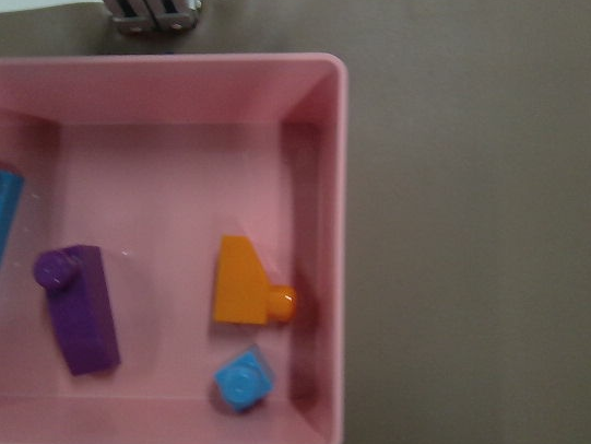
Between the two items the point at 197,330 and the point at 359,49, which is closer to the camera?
the point at 197,330

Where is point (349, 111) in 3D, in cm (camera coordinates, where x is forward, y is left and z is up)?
(41.4, -4.3, 9.0)

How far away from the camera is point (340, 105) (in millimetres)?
308

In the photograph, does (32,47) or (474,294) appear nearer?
(474,294)

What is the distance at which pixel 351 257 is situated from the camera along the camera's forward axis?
0.399m

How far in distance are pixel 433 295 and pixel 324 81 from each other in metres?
0.183

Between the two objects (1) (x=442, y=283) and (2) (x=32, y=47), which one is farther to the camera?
(2) (x=32, y=47)

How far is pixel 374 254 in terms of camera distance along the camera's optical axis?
399 millimetres

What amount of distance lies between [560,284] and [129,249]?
1.110 feet

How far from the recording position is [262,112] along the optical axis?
1.285 ft

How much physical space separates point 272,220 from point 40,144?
20.2cm

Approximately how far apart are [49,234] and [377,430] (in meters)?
0.300

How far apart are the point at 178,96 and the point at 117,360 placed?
0.204m

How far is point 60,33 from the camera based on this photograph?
425 mm

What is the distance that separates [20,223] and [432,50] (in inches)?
14.36

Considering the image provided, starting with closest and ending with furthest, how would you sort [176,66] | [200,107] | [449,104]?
[176,66]
[200,107]
[449,104]

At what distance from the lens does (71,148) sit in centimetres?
41.2

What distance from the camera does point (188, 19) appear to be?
0.406 metres

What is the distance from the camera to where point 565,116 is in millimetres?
412

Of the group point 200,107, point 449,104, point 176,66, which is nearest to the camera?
point 176,66

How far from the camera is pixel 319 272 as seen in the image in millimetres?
396

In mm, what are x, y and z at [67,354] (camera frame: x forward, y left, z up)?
(362, 166, -97)

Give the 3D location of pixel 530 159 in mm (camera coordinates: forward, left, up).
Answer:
(408, -186, 50)
